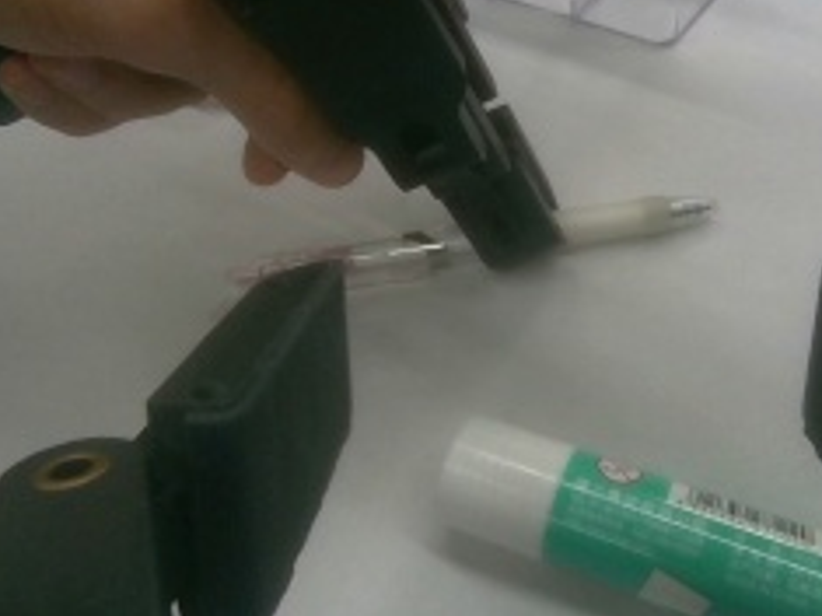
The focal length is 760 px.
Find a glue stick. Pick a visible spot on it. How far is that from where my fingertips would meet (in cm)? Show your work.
Where the fingertips would meet: at (569, 303), depth ≈ 11.2 cm
Glue stick: at (813, 593), depth ≈ 14.1 cm
Ahead = object depth − fingertip depth = 14.1 − 11.2 = 2.9 cm
Right of the fingertips ≈ 4.8 cm
Down from the fingertips ≈ 5.6 cm
Distance = √(ahead² + right² + down²) = √(2.9² + 4.8² + 5.6²) = 7.9 cm
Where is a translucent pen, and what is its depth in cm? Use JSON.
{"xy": [411, 257], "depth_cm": 23.1}
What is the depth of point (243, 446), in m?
0.06
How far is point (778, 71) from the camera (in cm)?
28.5
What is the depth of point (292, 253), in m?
0.24
